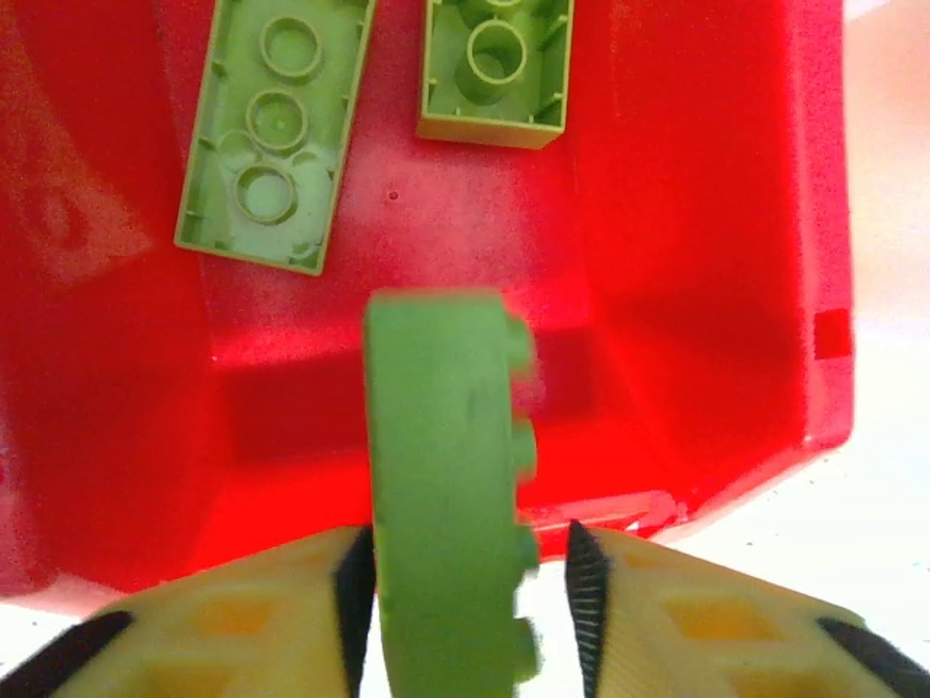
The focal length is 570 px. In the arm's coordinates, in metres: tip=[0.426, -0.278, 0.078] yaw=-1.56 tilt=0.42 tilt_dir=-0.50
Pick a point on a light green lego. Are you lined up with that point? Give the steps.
Light green lego: pixel (443, 495)
Spot straight below the gripper: (472, 556)
Gap right in the picture ≈ -0.008 m
Gap up in the picture ≈ 0.019 m
Picture right, in the arm's axes = (cos(yaw), sin(yaw)) = (cos(-1.56), sin(-1.56)) = (0.011, -1.000)
Picture up, in the arm's axes = (-sin(yaw), cos(yaw)) = (1.000, 0.011)
Move = gap right × picture right + gap up × picture up = -0.008 × (0.011, -1.000) + 0.019 × (1.000, 0.011) = (0.019, 0.008) m
New position = tip + move = (0.426, -0.278) + (0.019, 0.008) = (0.445, -0.270) m
Distance to move = √(0.019² + 0.008²) = 0.021 m
Lined up (within 0.02 m)? 0.021 ≥ 0.02, so no
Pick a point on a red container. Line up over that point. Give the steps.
Red container: pixel (683, 218)
Spot straight below the gripper: (472, 556)
Gap right in the picture ≈ 0.043 m
Gap up in the picture ≈ 0.057 m
Picture right, in the arm's axes = (cos(yaw), sin(yaw)) = (cos(-1.56), sin(-1.56)) = (0.011, -1.000)
Picture up, in the arm's axes = (-sin(yaw), cos(yaw)) = (1.000, 0.011)
Move = gap right × picture right + gap up × picture up = 0.043 × (0.011, -1.000) + 0.057 × (1.000, 0.011) = (0.057, -0.042) m
New position = tip + move = (0.426, -0.278) + (0.057, -0.042) = (0.483, -0.320) m
Distance to move = √(0.057² + (-0.042)²) = 0.071 m
Already lined up (within 0.02 m)? 0.071 ≥ 0.02, so no
